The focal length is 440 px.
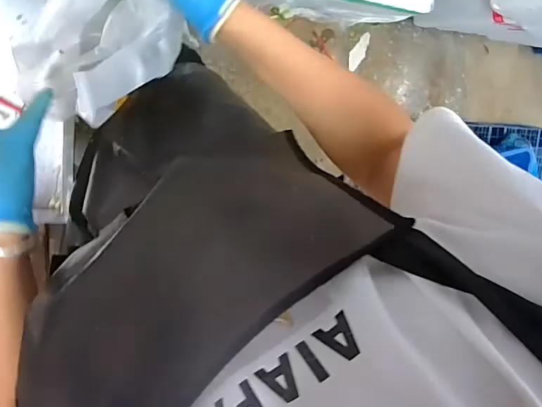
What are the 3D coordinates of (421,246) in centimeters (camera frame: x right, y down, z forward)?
(7.4, 2.3, 20.7)

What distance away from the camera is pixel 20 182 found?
327 mm

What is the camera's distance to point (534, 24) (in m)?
0.994

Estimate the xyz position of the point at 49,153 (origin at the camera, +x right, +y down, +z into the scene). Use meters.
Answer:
(-0.312, -0.063, 0.556)

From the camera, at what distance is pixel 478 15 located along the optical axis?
115.5 cm

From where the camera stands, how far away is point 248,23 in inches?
14.08

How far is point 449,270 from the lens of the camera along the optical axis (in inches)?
7.56

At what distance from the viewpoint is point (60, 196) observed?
1.878 ft

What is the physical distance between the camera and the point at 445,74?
1831 millimetres

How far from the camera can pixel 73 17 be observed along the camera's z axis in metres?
0.362

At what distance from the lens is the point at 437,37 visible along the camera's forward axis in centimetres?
172.6
